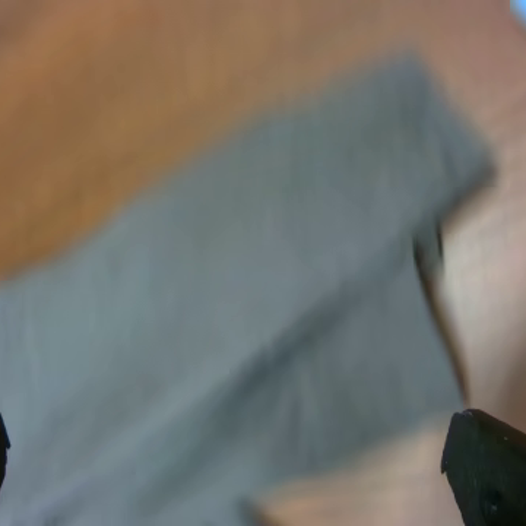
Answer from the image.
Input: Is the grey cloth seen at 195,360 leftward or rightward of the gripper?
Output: Left, no doubt.
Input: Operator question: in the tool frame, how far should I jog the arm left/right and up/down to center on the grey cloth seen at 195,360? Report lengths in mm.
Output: Shift 18 millimeters left and 92 millimeters down.
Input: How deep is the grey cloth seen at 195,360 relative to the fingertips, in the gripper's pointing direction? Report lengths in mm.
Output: About 150 millimeters.
